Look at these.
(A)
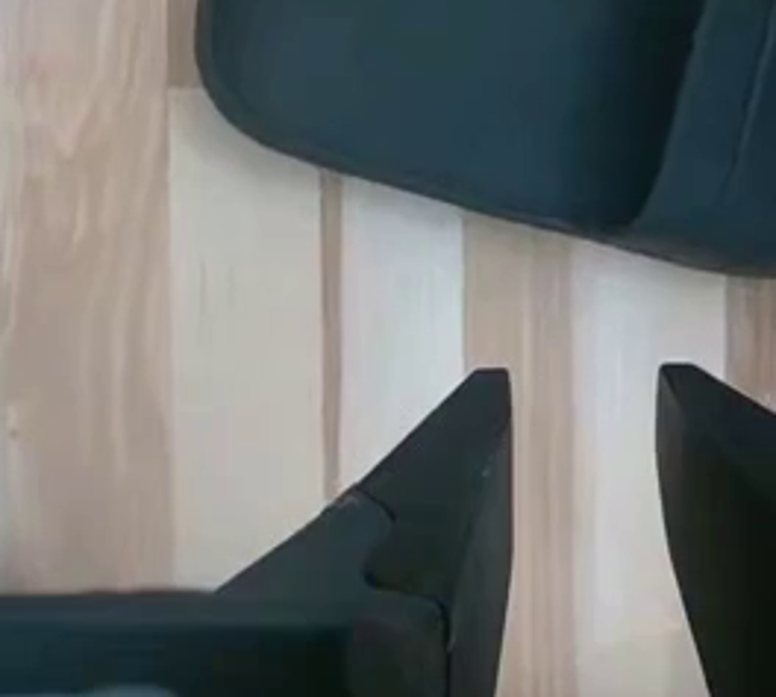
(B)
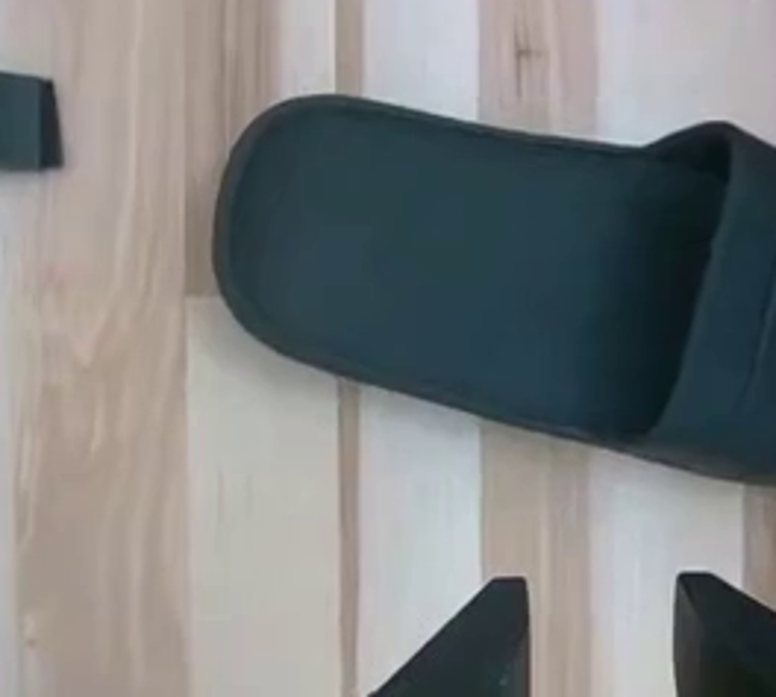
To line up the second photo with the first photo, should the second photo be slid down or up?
up

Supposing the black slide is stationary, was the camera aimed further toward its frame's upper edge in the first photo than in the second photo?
no

